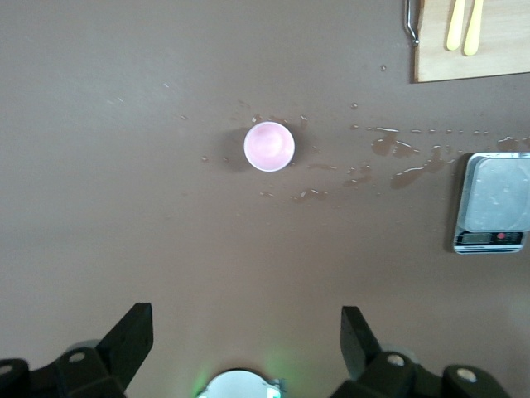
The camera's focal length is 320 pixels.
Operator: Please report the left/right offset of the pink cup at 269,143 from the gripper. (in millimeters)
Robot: That's 13 mm right.
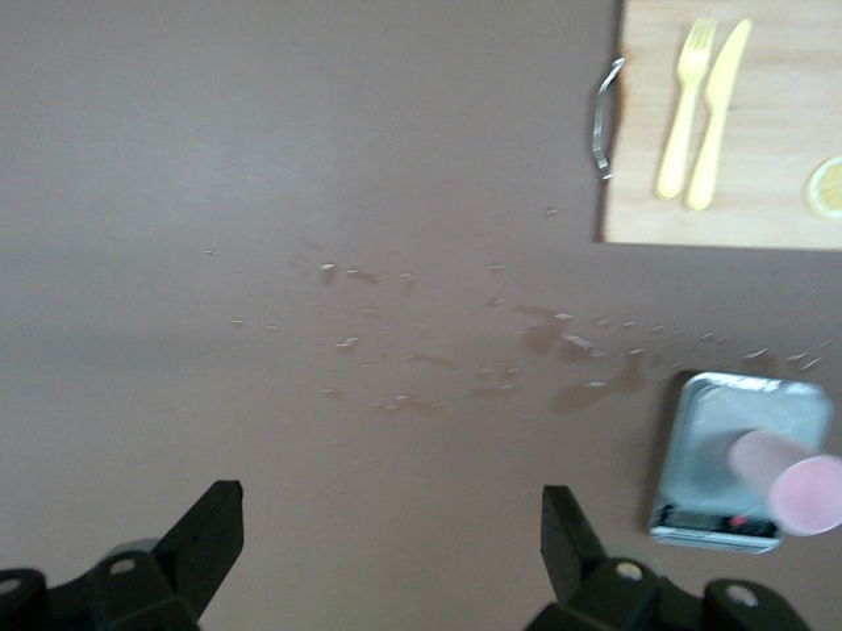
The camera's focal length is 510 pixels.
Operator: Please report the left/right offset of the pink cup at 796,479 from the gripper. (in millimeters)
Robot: That's 336 mm right.
